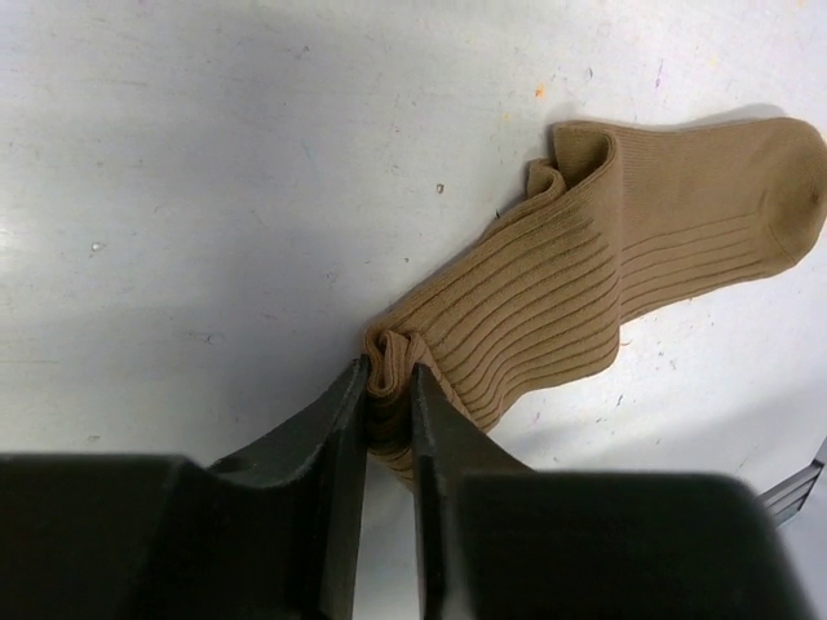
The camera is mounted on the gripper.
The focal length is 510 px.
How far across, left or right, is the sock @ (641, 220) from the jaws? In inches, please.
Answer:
3.7 in right.
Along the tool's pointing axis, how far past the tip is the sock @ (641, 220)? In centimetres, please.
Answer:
About 7.3 cm.
